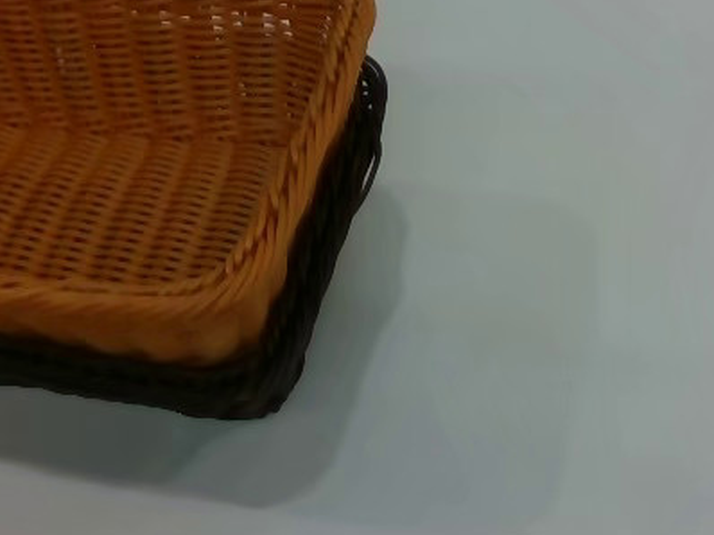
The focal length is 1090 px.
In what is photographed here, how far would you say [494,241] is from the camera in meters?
0.590

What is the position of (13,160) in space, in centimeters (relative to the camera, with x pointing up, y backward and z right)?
(5.9, -62.6, -19.0)

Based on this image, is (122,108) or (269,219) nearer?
(269,219)

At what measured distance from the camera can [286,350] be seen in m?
0.484

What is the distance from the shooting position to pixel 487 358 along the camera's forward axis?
550mm

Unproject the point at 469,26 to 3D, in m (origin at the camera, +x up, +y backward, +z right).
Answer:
(0.150, -0.687, 0.070)

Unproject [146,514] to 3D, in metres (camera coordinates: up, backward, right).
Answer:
(-0.117, -0.520, -0.099)

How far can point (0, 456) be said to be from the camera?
54.5cm

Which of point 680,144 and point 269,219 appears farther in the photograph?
point 680,144

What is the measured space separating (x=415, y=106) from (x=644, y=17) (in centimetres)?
15.8

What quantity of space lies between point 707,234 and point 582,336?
3.79 inches

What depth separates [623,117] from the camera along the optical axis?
634mm

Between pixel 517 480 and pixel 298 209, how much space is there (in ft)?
0.566

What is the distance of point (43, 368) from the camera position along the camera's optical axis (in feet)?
1.653

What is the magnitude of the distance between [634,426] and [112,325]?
250 millimetres

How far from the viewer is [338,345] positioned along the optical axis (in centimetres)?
56.2

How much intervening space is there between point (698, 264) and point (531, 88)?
0.153m

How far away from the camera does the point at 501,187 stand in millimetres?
612

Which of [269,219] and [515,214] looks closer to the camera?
[269,219]

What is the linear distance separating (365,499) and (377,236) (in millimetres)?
155

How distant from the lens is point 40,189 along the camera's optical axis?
613mm
